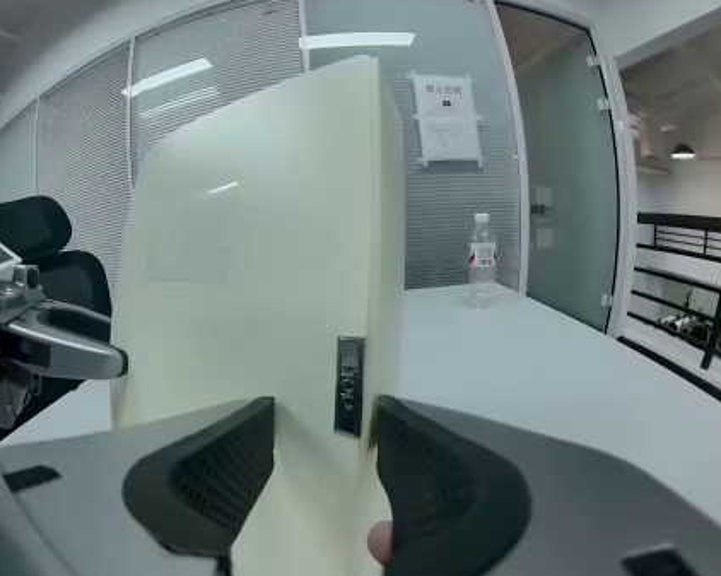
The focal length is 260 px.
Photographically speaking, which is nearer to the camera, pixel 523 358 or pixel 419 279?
pixel 523 358

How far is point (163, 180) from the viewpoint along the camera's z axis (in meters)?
0.130

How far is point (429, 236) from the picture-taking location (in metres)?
1.318

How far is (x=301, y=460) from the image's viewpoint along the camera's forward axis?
0.317 ft

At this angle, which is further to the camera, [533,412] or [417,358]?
[417,358]

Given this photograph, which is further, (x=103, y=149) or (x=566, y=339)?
(x=103, y=149)

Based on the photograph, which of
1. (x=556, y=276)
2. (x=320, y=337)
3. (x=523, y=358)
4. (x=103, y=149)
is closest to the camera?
(x=320, y=337)

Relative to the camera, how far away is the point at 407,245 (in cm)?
131.9

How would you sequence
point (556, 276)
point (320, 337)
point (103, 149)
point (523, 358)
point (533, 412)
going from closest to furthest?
1. point (320, 337)
2. point (533, 412)
3. point (523, 358)
4. point (103, 149)
5. point (556, 276)

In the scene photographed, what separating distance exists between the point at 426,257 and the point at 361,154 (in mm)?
1295

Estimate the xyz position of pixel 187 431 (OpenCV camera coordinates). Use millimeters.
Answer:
(-47, 41, 58)

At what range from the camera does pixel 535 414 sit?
272 millimetres

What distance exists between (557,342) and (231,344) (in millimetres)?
527

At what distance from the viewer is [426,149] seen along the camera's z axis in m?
1.201

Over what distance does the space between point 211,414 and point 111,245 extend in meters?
1.885

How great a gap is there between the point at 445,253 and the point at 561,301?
107.2cm

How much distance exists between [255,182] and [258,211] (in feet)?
0.052

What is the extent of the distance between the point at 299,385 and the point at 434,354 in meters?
0.380

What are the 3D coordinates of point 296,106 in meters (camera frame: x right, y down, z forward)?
(-0.030, -0.089, 0.108)

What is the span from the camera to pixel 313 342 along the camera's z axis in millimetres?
99

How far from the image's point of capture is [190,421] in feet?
0.210

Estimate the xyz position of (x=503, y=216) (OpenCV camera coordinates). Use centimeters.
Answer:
(78.3, -38.2, 131.6)

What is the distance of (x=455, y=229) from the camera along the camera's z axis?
1318 mm
